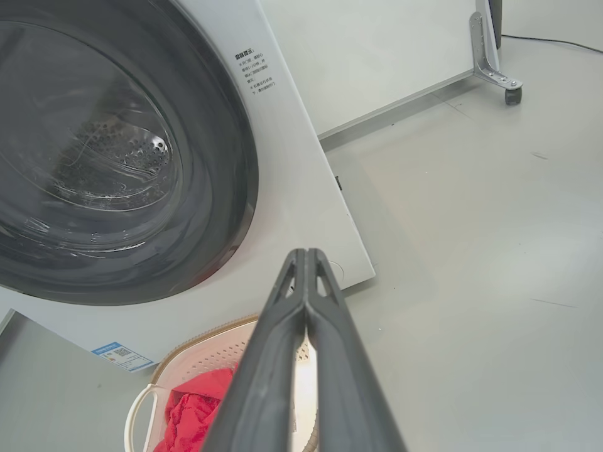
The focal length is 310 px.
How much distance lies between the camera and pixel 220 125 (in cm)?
38.4

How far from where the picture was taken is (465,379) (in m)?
0.433

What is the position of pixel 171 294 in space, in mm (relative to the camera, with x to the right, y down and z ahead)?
(-209, 111, 505)

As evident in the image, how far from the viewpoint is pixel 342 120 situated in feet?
3.390

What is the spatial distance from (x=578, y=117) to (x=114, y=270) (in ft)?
3.506

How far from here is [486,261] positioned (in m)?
0.562

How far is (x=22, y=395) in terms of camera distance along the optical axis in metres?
0.864

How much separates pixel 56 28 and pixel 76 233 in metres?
0.286

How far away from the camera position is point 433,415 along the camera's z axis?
1.364 ft

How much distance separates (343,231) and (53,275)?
1.521 feet

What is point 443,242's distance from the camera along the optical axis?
0.639 meters

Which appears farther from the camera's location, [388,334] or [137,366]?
[137,366]

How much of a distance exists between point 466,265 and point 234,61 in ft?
1.691

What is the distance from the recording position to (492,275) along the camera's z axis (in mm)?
536

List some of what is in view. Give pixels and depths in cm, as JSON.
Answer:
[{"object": "basket", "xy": [201, 355], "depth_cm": 52.5}]

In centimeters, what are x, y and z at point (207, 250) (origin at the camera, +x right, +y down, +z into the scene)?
(-14.0, 3.8, 47.0)

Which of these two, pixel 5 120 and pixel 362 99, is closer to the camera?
pixel 5 120

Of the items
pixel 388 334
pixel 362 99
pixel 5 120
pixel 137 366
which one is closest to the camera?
pixel 5 120
